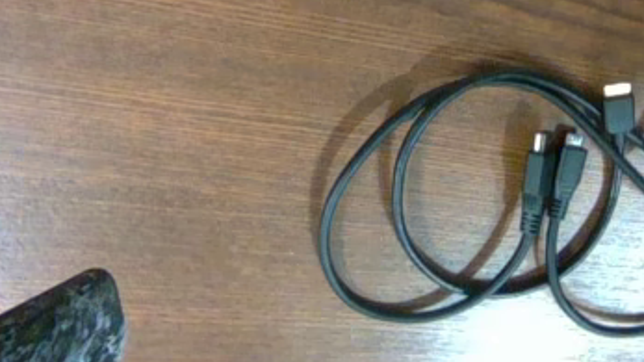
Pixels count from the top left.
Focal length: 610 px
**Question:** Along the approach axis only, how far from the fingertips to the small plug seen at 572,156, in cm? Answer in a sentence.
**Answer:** Ignoring sideways offset, the small plug seen at 572,156 is ahead of the fingertips along the gripper's axis by 18.7 centimeters.

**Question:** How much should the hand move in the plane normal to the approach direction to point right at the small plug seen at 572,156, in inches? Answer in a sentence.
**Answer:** The sideways and vertical offset from the gripper's axis to the small plug seen at 572,156 is 3.2 inches right and 3.5 inches down.

